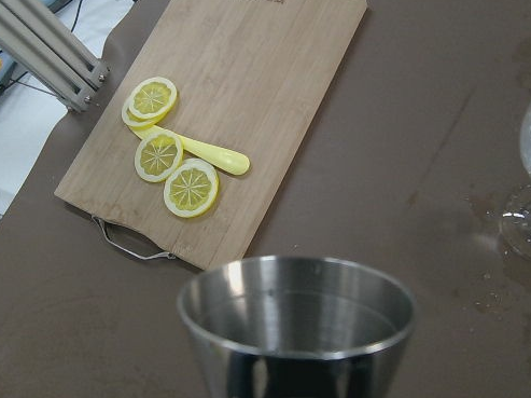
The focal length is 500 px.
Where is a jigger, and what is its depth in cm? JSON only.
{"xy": [298, 339], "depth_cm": 21.9}
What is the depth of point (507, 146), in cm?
43.4
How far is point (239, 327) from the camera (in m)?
0.217
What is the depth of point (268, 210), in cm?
48.6
